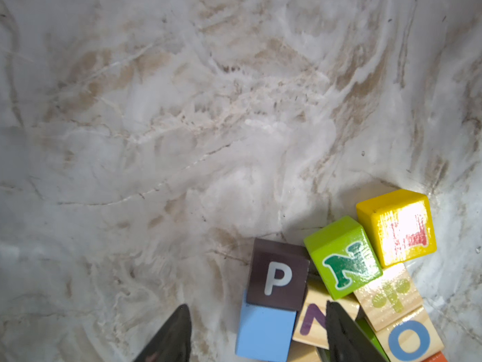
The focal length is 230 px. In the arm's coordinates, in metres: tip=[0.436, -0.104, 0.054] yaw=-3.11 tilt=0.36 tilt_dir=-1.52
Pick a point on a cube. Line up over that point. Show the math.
Cube: pixel (279, 261)
Going straight down, the gripper lands at: (261, 281)
Gap right in the picture ≈ 0.010 m
Gap up in the picture ≈ 0.011 m
Picture right, in the arm's axes = (cos(yaw), sin(yaw)) = (cos(-3.11), sin(-3.11)) = (-1.000, -0.032)
Picture up, in the arm's axes = (-sin(yaw), cos(yaw)) = (0.032, -1.000)
Move = gap right × picture right + gap up × picture up = 0.010 × (-1.000, -0.032) + 0.011 × (0.032, -1.000) = (-0.010, -0.011) m
Target = tip + move = (0.436, -0.104) + (-0.010, -0.011) = (0.426, -0.115) m
Length of the move = √((-0.010)² + (-0.011)²) = 0.015 m
Lined up before moving (within 0.02 m)? 0.015 < 0.02, so yes
